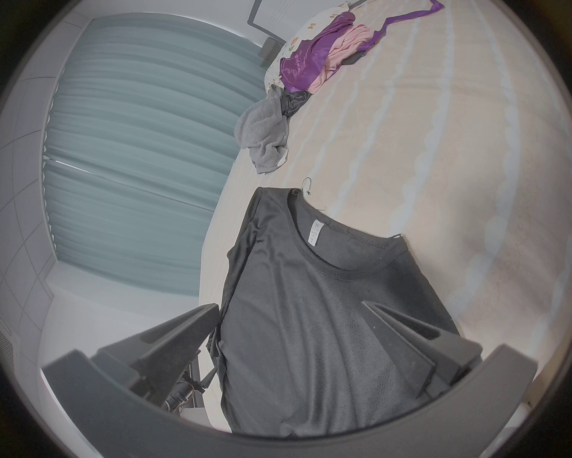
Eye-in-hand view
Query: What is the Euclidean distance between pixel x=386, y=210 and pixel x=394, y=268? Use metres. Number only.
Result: 0.055
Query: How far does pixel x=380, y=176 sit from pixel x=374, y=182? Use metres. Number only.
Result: 0.010
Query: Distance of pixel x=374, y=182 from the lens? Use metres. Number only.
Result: 0.147
